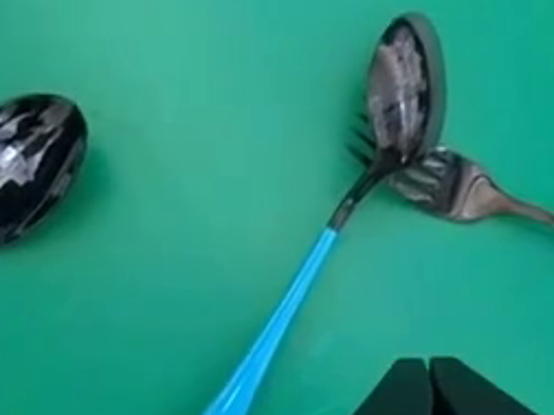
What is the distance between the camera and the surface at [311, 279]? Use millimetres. Its depth is about 257 millimetres.
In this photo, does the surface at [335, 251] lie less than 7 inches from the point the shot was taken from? No.
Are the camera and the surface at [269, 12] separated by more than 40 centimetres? No.
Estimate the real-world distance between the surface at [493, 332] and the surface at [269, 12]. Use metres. About 0.148 metres apart.
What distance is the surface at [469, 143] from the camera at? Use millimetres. It's about 274 millimetres away.
